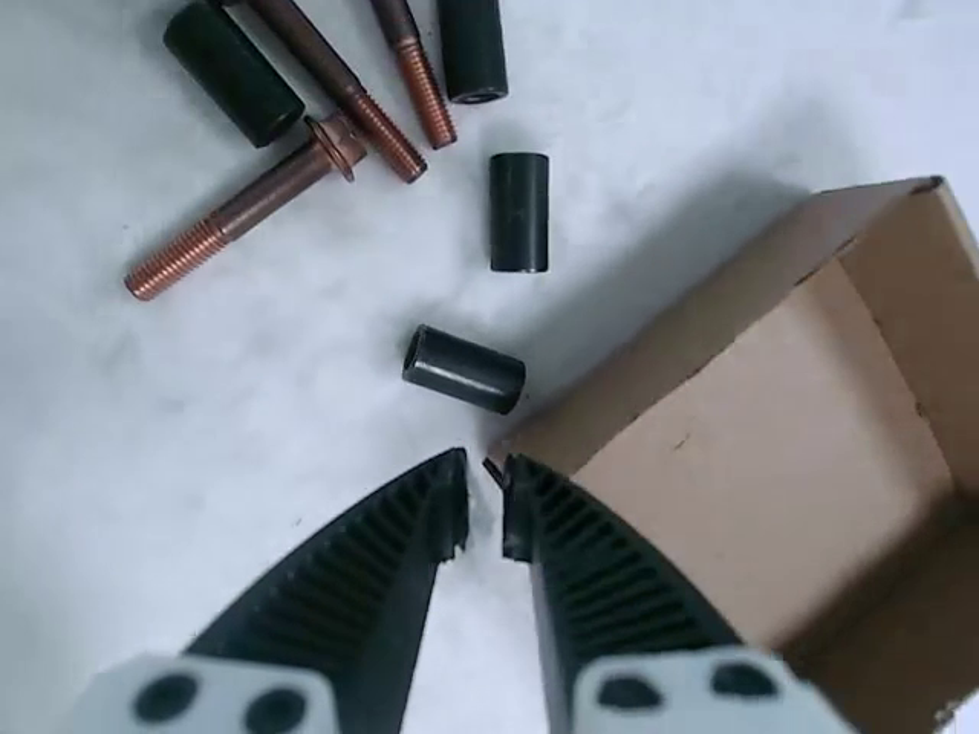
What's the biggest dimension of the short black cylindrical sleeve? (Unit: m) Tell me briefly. My estimate is 0.04 meters.
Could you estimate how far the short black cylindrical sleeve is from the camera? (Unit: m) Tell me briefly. Depth: 0.20 meters.
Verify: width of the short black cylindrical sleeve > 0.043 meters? No
